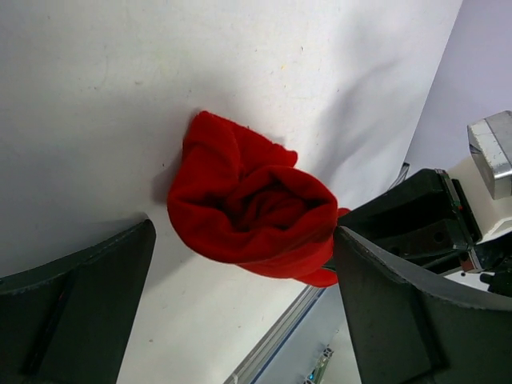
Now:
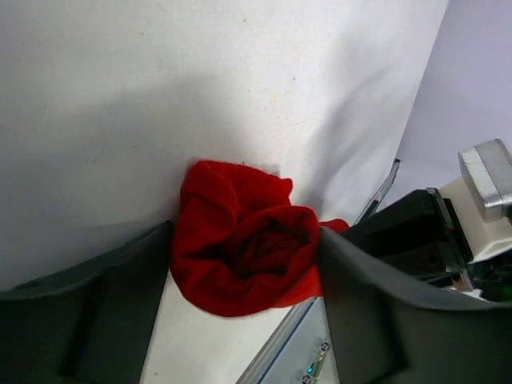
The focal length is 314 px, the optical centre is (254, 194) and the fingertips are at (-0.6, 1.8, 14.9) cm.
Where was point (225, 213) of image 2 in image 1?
[227, 164]
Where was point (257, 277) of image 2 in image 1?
[259, 229]
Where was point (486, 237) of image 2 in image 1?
[495, 215]
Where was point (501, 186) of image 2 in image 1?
[510, 156]
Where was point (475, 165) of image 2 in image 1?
[485, 136]
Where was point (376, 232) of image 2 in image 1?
[381, 212]
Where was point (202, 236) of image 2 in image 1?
[203, 184]
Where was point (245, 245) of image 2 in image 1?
[245, 201]
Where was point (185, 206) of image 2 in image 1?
[187, 156]
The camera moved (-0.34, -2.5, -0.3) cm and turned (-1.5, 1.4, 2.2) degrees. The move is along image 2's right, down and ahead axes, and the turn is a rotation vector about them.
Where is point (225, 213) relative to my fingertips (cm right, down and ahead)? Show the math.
Same point in image 1: (227, 164)
Lens distortion: small
Corrected for the turn = (227, 164) rotated by (1.5, -1.4, -2.2) degrees = (218, 157)
Parallax in y = 157 - 213 = -56 px
Pixels from centre = 157 - 194 = -37 px
Depth = (focal length * move down - pixels from centre * move ahead) / parallax = (314 * (-2.5) - (-37) * (-0.3)) / (-56) = (-785 - 11.1) / (-56) = -796.1 / (-56) = 14.2 cm
Right of the camera = (x - centre x) * depth / focal length = (225 - 254) * 14.2 / 314 = -1.3 cm
Down from the camera = (y - centre y) * depth / focal length = (213 - 194) * 14.2 / 314 = 0.9 cm
From the fingertips = (right, down, depth) - fingertips = (-1.3, 0.9, 14.2) - (-0.6, 1.8, 14.9) = (-0.7, -0.9, -0.7) cm
Between the fingers? maybe
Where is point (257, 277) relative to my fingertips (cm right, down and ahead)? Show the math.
Same point in image 1: (259, 229)
Lens distortion: small
Corrected for the turn = (259, 229) rotated by (1.5, -1.4, -2.2) degrees = (253, 221)
Parallax in y = 221 - 277 = -56 px
Pixels from centre = 221 - 194 = 27 px
Depth = (focal length * move down - pixels from centre * move ahead) / parallax = (314 * (-2.5) - 27 * (-0.3)) / (-56) = (-785 - (-8.1)) / (-56) = -776.9 / (-56) = 13.9 cm
Right of the camera = (x - centre x) * depth / focal length = (257 - 254) * 13.9 / 314 = 0.1 cm
Down from the camera = (y - centre y) * depth / focal length = (277 - 194) * 13.9 / 314 = 3.7 cm
From the fingertips = (right, down, depth) - fingertips = (0.1, 3.7, 13.9) - (-0.6, 1.8, 14.9) = (0.7, 1.9, -1.0) cm
Between the fingers? yes
